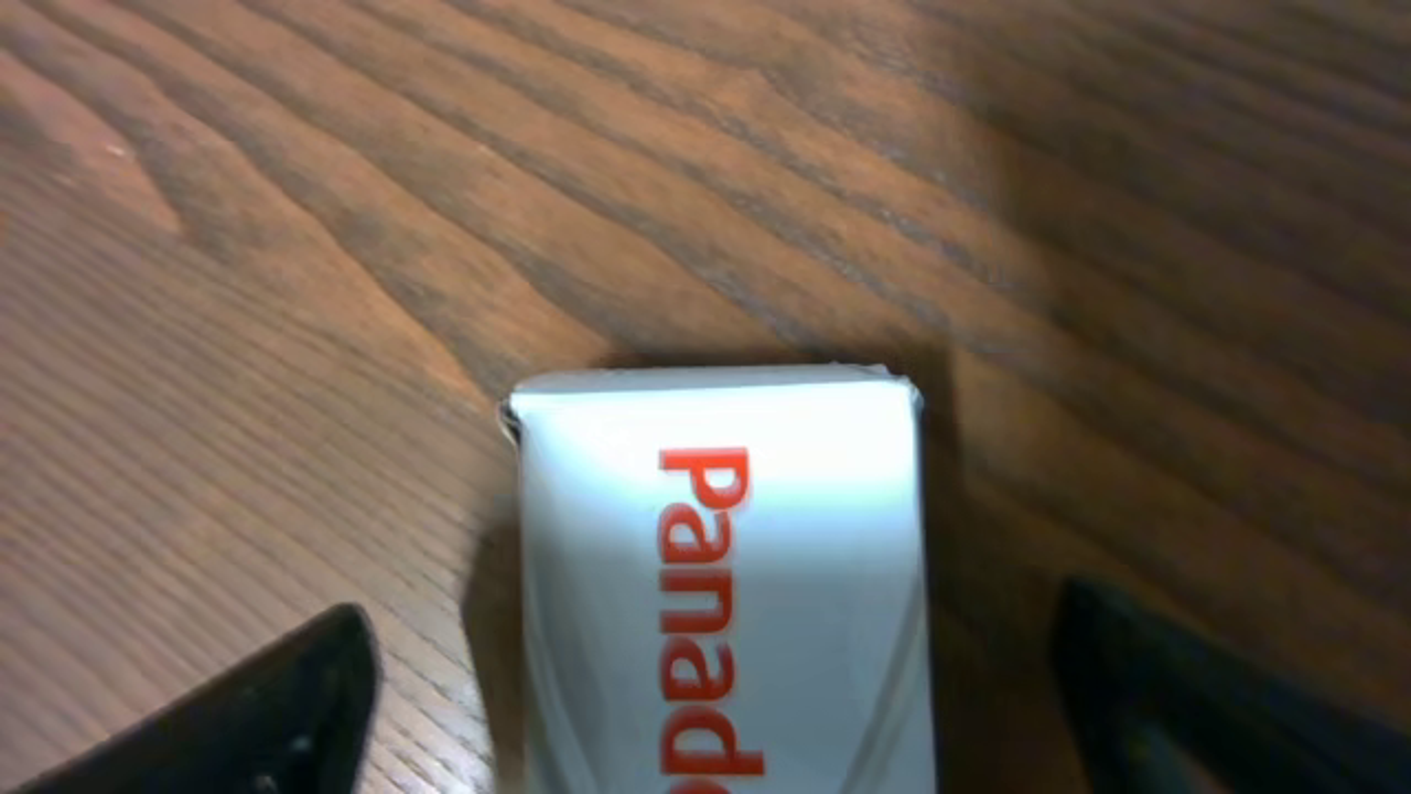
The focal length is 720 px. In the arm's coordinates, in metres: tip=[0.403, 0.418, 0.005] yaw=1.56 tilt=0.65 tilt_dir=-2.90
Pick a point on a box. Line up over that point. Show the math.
Box: at (728, 642)
Where the gripper would land: (697, 656)
Offset right in the picture ≈ 0.007 m
Offset up in the picture ≈ 0.004 m
Picture right, in the arm's axes = (cos(yaw), sin(yaw)) = (cos(1.56), sin(1.56)) = (0.011, 1.000)
Picture up, in the arm's axes = (-sin(yaw), cos(yaw)) = (-1.000, 0.011)
Move = offset right * picture right + offset up * picture up = 0.007 * (0.011, 1.000) + 0.004 * (-1.000, 0.011) = (-0.004, 0.007) m
Goal = tip + move = (0.403, 0.418) + (-0.004, 0.007) = (0.399, 0.425) m
Distance to move = sqrt((-0.004)^2 + 0.007^2) = 0.008 m
Lined up to begin with (within 0.02 m)? 0.008 < 0.02, so yes
